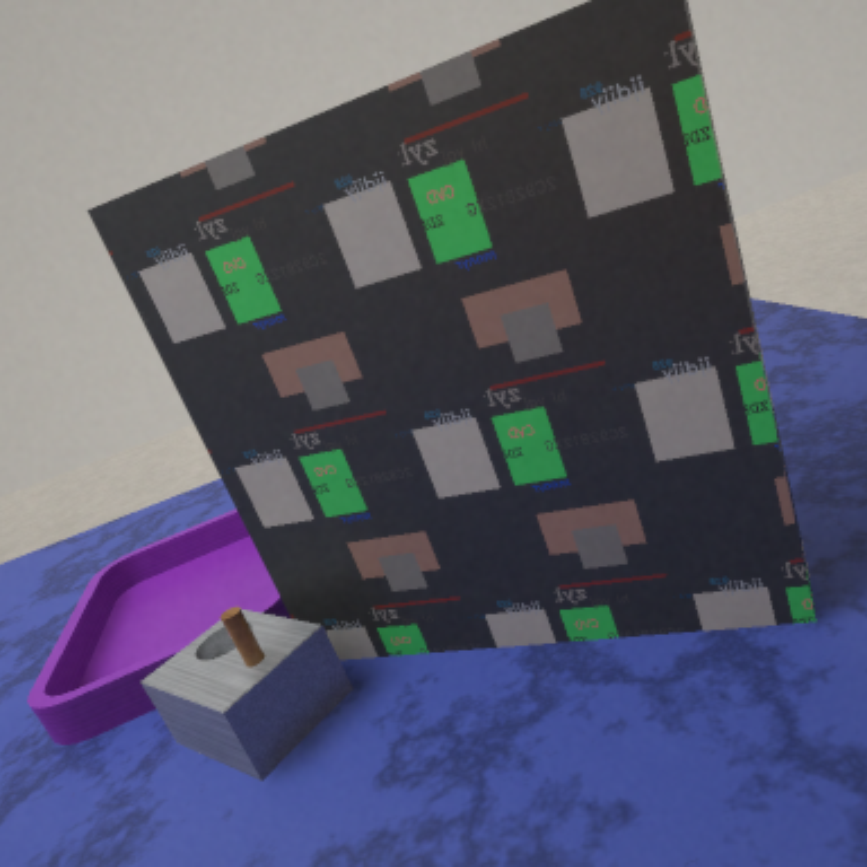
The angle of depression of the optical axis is 18 deg.
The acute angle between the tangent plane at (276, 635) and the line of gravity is 90 deg.
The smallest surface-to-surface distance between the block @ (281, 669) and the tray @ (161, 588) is 0.5 cm.
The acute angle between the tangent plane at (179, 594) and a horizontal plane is 0 deg.
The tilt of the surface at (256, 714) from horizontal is 90 deg.
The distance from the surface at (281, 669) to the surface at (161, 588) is 22.5 cm.
